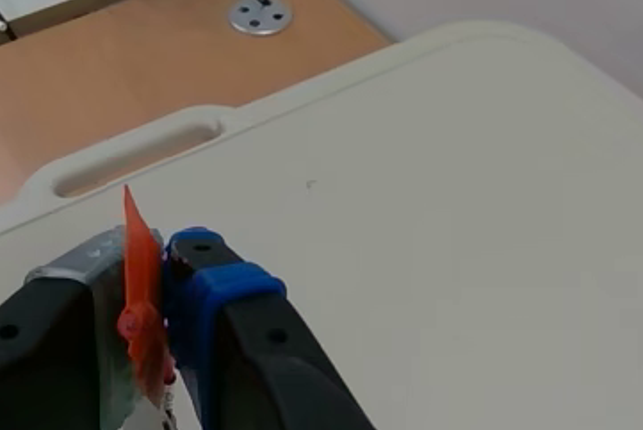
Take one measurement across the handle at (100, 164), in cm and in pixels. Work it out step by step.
True size ≈ 13.2 cm
Endpoints: (20, 199), (232, 109)
Size in pixels = √((232 − 20)² + (199 − 109)²) = 230 px
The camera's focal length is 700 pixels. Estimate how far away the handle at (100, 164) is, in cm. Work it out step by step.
Distance = focal length × true size ÷ size in pixels = 700 × 13.2 ÷ 230 = 40.2 cm
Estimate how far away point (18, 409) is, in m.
0.09
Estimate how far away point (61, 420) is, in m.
0.10
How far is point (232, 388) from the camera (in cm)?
9.6
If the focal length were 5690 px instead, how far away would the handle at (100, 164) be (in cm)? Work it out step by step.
Distance = focal length × true size ÷ size in pixels = 5690 × 13.2 ÷ 230 = 326.6 cm
